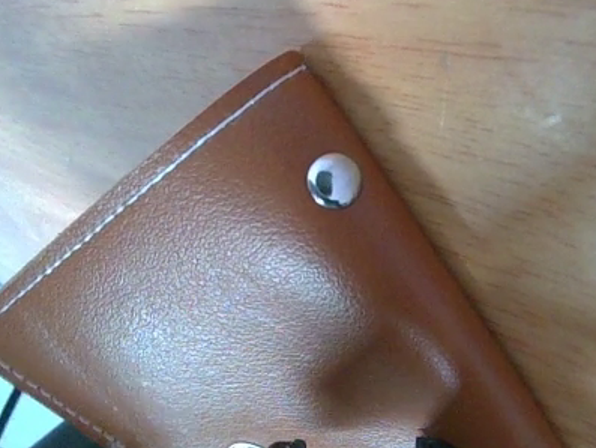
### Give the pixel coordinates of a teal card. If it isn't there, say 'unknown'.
unknown

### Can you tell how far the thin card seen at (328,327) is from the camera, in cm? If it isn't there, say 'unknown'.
unknown

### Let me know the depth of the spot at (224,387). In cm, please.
Roughly 10.1 cm.

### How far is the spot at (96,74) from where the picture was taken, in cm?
Roughly 12.7 cm.

